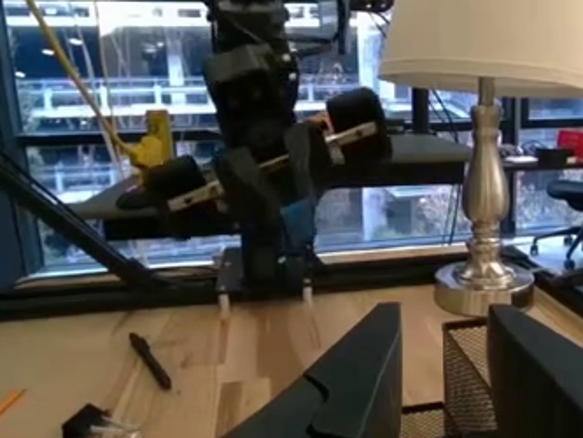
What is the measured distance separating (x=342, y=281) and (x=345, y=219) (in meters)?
2.66

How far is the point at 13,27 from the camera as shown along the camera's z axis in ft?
11.52

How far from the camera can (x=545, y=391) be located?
0.07m

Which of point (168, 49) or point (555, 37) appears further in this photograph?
point (168, 49)

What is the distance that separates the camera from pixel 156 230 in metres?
1.06

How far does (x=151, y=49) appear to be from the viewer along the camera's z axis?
342.8 cm

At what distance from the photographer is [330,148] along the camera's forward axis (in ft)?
1.50

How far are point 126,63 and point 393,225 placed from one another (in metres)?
1.78

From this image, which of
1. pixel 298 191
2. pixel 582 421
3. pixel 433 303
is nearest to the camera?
pixel 582 421

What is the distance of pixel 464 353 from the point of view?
0.38m

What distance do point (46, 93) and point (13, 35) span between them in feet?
1.12

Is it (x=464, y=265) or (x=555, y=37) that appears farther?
(x=464, y=265)

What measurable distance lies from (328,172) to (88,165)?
3441 mm

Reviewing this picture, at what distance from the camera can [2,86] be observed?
140.31 inches

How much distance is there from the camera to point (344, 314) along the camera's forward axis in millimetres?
694

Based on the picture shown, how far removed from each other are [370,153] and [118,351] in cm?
35.9

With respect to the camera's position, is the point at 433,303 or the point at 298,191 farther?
the point at 433,303

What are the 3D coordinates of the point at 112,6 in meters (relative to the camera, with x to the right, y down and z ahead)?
(-0.959, -1.173, 3.375)

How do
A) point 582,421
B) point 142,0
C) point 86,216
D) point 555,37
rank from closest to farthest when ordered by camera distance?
point 582,421
point 555,37
point 86,216
point 142,0

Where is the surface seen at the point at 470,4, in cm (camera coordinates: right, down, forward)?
(17.9, -21.5, 54.9)

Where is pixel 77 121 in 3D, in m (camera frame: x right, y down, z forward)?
(-1.226, -0.571, 3.631)

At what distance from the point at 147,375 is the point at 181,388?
0.05 meters

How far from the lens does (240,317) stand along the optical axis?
2.323ft
